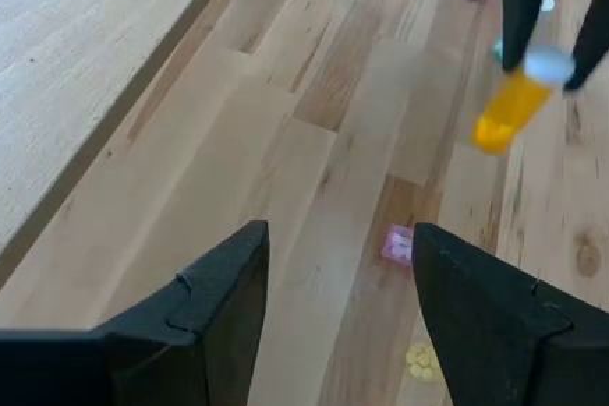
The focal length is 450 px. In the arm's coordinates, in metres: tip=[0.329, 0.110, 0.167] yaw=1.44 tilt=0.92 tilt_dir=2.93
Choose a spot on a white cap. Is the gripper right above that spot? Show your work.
White cap: at (548, 66)
Spot straight below the gripper: (295, 366)
Gap right in the picture ≈ 0.117 m
Gap up in the picture ≈ 0.121 m
Picture right, in the arm's axes = (cos(yaw), sin(yaw)) = (cos(1.44), sin(1.44)) = (0.130, 0.991)
Picture up, in the arm's axes = (-sin(yaw), cos(yaw)) = (-0.991, 0.130)
Move = gap right × picture right + gap up × picture up = 0.117 × (0.130, 0.991) + 0.121 × (-0.991, 0.130) = (-0.105, 0.132) m
Target = tip + move = (0.329, 0.110) + (-0.105, 0.132) = (0.224, 0.242) m
Distance to move = √((-0.105)² + 0.132²) = 0.169 m
Lined up (within 0.02 m)? 0.169 ≥ 0.02, so no
